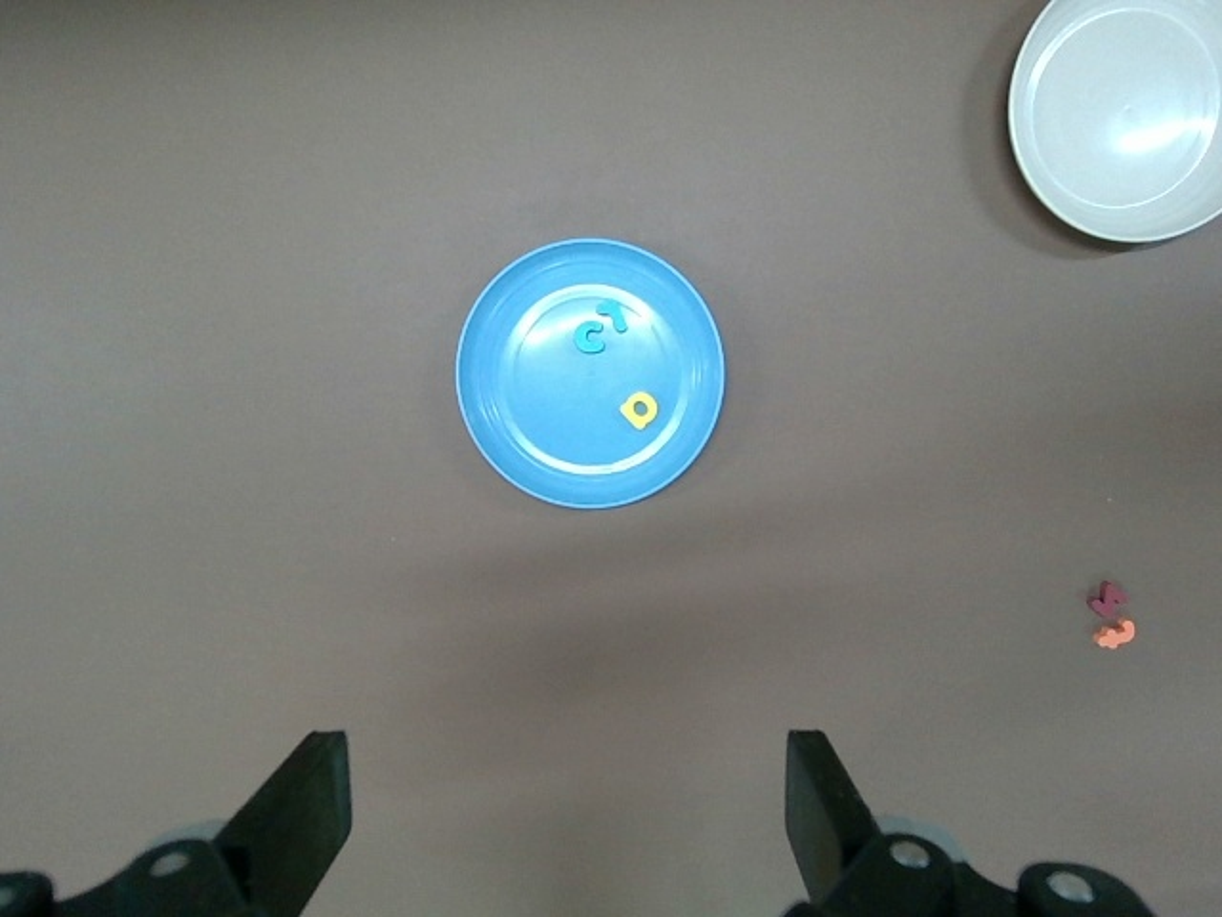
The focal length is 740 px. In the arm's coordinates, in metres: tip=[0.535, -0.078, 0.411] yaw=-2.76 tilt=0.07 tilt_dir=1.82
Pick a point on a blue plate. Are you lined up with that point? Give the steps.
Blue plate: at (535, 411)
Going straight down, the gripper lands at: (609, 462)
Gap right in the picture ≈ -0.055 m
Gap up in the picture ≈ 0.040 m
Picture right, in the arm's axes = (cos(yaw), sin(yaw)) = (cos(-2.76), sin(-2.76)) = (-0.928, -0.372)
Picture up, in the arm's axes = (-sin(yaw), cos(yaw)) = (0.372, -0.928)
Move = gap right × picture right + gap up × picture up = -0.055 × (-0.928, -0.372) + 0.040 × (0.372, -0.928) = (0.066, -0.017) m
New position = tip + move = (0.535, -0.078) + (0.066, -0.017) = (0.601, -0.095) m
Length of the move = √(0.066² + (-0.017)²) = 0.068 m
Lined up (within 0.02 m)? 0.068 ≥ 0.02, so no
